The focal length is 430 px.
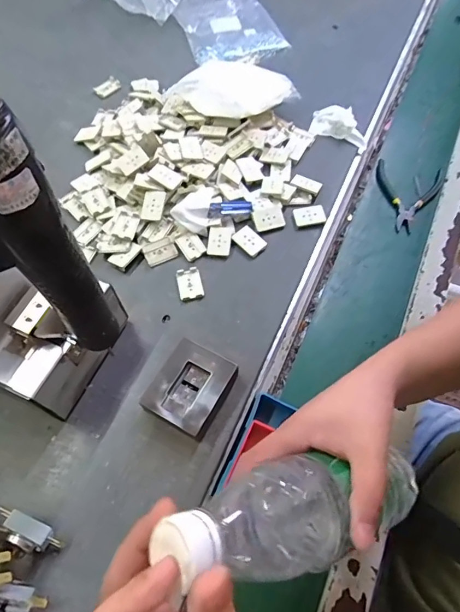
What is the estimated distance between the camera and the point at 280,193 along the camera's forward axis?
53.8 centimetres

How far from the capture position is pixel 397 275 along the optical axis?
535mm

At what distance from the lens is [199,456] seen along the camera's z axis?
1.328 ft

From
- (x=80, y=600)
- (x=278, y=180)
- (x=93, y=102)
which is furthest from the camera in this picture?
(x=93, y=102)

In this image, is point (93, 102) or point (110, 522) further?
point (93, 102)

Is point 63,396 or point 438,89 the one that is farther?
point 438,89

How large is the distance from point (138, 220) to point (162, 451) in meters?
0.271

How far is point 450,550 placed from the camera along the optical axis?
1.242ft

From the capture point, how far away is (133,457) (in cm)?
40.5

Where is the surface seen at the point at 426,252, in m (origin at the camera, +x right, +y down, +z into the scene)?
(0.255, -0.070, 0.553)

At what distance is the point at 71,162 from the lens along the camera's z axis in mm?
577

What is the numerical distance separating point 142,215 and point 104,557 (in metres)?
0.363

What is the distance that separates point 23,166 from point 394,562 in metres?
0.482

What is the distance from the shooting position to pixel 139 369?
448 mm

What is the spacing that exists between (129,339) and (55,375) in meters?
0.092

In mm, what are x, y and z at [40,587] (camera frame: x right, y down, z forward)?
(-157, 233, 352)

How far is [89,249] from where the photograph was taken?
20.18 inches

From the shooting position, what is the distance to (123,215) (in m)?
0.517

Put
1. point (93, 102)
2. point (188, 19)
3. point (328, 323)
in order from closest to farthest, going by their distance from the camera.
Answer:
1. point (328, 323)
2. point (93, 102)
3. point (188, 19)

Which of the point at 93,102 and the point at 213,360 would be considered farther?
the point at 93,102

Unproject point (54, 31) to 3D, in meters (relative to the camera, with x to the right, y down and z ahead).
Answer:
(-0.296, -0.463, 0.717)

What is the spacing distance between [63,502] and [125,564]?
0.215m

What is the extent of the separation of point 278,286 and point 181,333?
12.6 cm
